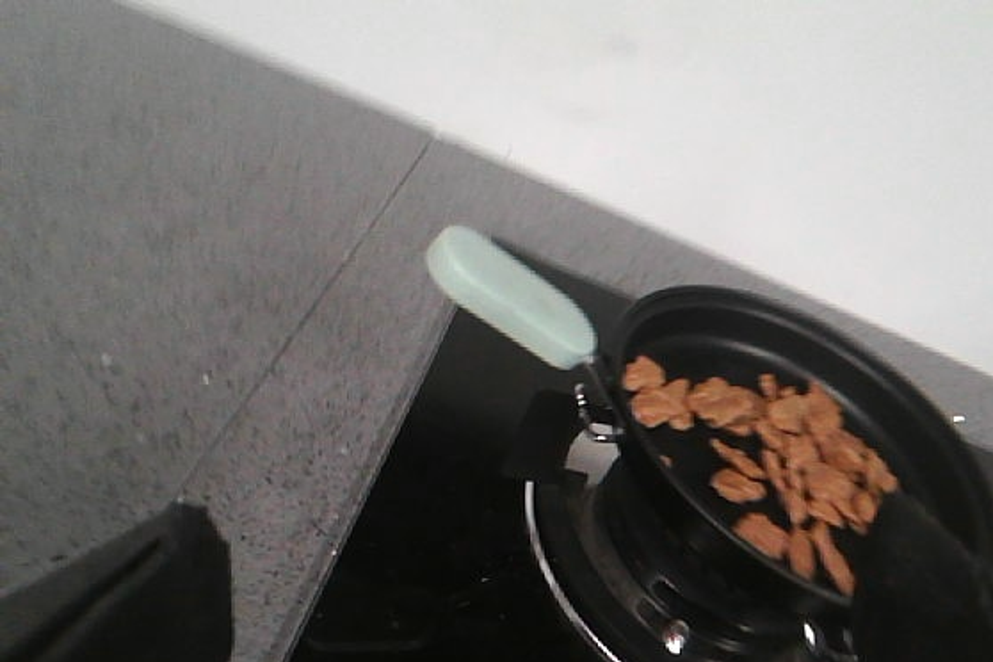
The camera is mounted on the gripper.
How long is the pale green handle physically? Measure in cm. Number only. 6.5
Which of the pale green handle and the black frying pan at <705, 333> is at the front, depth-wise? pale green handle
